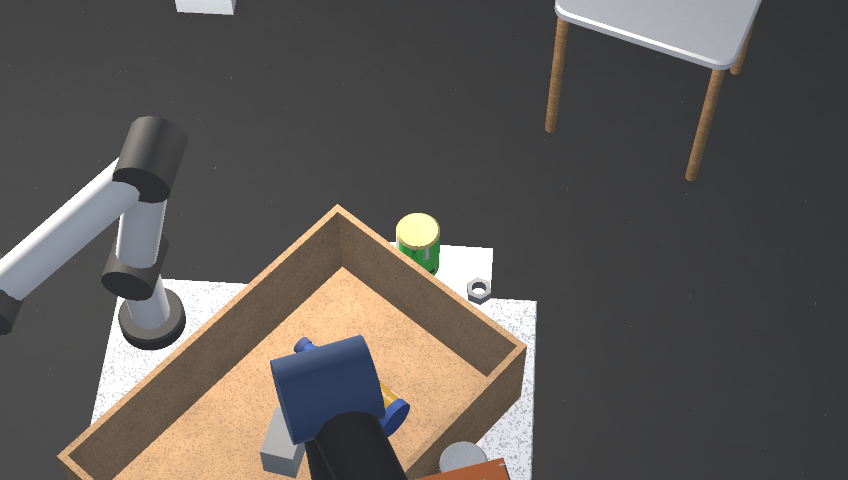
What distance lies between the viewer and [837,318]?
3.460 metres

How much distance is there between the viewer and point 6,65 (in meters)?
3.882

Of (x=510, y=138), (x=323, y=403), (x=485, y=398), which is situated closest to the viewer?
(x=323, y=403)

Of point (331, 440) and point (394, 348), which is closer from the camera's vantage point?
point (331, 440)

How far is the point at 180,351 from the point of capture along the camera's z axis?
2.233 metres

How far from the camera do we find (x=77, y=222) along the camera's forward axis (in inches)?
80.49

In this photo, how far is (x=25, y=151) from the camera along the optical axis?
3725 mm

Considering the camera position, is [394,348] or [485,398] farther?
[394,348]

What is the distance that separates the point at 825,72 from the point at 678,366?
1.005 meters

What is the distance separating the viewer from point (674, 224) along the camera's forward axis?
3.606 meters

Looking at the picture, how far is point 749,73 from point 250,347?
1.959 m

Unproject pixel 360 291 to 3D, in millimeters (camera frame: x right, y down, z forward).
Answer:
(-108, 88, 2489)

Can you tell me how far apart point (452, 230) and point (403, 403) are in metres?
1.325

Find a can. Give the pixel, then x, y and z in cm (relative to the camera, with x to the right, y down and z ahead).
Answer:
(420, 240), at (-0.6, 0.1, 241.8)

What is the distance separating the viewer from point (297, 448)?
225.8cm

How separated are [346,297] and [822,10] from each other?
2.078m

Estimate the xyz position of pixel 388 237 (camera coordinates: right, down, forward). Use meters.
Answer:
(-0.087, -0.006, 3.583)

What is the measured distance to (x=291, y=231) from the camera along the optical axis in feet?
11.786
